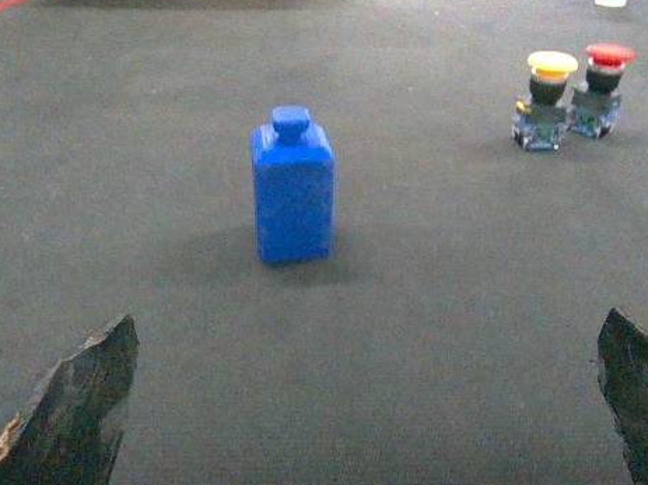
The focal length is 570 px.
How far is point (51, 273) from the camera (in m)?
0.349
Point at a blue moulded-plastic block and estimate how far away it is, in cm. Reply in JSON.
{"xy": [293, 154], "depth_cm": 32.8}
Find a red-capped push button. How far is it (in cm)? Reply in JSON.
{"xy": [603, 53], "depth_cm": 49.2}
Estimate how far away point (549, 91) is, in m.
0.479
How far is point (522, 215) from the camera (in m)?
0.412
